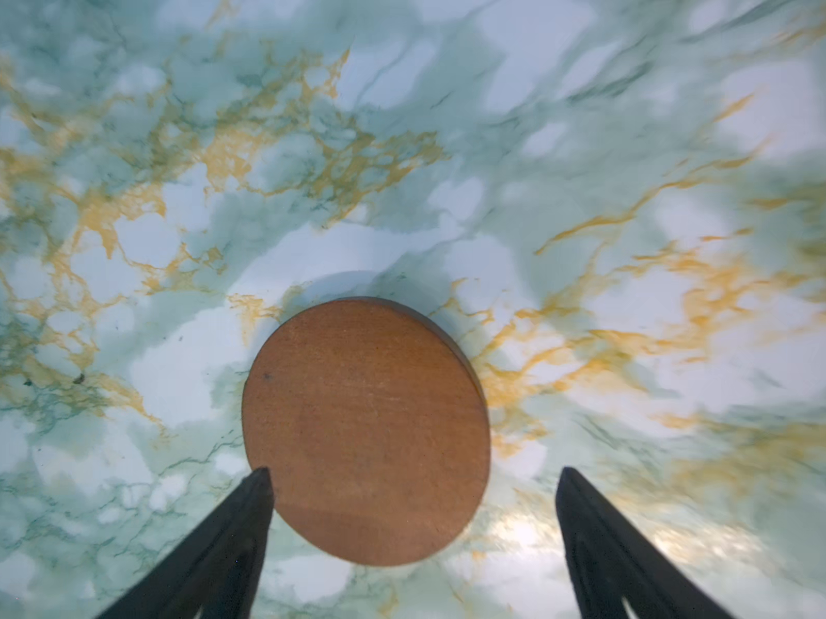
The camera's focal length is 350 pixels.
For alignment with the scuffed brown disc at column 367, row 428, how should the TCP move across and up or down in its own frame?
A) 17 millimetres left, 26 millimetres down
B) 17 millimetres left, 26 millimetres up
A
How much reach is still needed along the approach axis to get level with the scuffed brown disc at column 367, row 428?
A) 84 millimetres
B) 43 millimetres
B
